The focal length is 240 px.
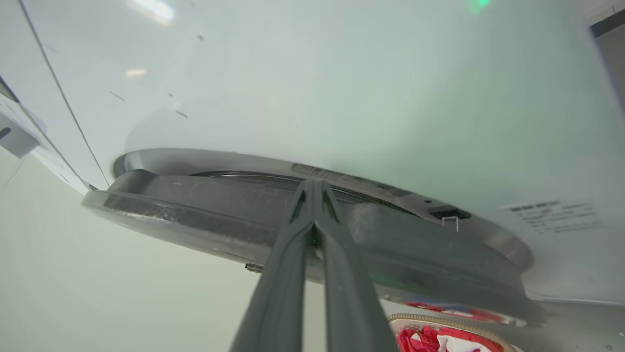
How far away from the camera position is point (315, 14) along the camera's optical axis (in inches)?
2.55

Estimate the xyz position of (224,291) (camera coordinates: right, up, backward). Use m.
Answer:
(-0.177, -0.243, -0.492)

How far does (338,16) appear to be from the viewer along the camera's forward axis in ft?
0.210

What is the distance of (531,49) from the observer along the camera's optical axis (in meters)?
0.059

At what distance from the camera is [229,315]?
18.95 inches

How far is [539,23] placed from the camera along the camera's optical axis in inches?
2.04

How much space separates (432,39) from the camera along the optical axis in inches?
2.38

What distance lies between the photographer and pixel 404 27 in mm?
62

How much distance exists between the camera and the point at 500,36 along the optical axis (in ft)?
0.191

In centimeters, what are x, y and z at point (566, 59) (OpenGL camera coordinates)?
(6.7, 3.0, -5.9)

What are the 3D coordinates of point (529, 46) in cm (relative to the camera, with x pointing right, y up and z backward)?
(5.5, 3.2, -5.8)

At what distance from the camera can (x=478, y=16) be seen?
5.6 cm
